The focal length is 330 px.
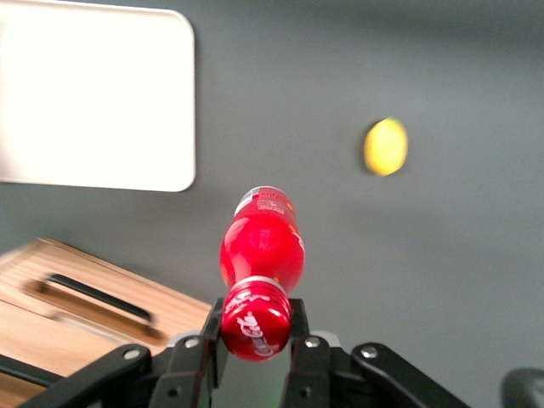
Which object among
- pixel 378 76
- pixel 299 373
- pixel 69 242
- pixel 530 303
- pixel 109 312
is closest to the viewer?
pixel 299 373

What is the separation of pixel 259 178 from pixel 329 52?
0.211 metres

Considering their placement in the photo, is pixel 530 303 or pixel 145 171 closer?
pixel 145 171

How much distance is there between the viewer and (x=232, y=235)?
0.179 m

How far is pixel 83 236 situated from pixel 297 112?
405mm

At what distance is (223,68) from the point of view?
47.2 cm

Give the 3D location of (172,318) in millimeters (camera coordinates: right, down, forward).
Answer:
(-162, 178, 511)

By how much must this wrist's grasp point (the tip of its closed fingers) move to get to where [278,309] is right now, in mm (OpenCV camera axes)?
(11, -13, -29)

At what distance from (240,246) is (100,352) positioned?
326mm

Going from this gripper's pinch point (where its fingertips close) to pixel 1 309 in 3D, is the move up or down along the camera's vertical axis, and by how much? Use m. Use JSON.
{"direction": "down", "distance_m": 0.066}

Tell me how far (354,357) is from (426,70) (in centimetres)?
49.2

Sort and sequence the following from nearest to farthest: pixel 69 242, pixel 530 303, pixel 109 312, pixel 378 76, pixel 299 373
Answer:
1. pixel 299 373
2. pixel 109 312
3. pixel 378 76
4. pixel 69 242
5. pixel 530 303

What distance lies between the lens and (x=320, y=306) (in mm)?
599

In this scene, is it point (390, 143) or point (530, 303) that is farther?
point (530, 303)

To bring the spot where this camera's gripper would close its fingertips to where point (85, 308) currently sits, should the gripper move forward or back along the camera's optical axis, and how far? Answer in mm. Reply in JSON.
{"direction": "forward", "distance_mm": 274}

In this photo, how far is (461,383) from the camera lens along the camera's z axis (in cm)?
66.8

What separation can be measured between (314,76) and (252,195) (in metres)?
0.323

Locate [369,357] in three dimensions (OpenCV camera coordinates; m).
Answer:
(0.028, 0.046, 0.098)

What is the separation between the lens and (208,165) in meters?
0.513

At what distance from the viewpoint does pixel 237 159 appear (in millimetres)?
512

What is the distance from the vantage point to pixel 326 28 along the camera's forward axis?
0.460 meters

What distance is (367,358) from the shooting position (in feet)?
0.323

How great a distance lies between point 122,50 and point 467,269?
66.6 centimetres

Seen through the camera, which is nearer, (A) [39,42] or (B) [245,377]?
(A) [39,42]

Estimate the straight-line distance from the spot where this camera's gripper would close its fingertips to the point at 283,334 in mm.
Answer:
30

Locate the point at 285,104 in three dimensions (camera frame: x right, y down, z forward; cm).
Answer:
(1.4, -15.0, 48.9)

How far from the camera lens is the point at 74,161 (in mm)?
502
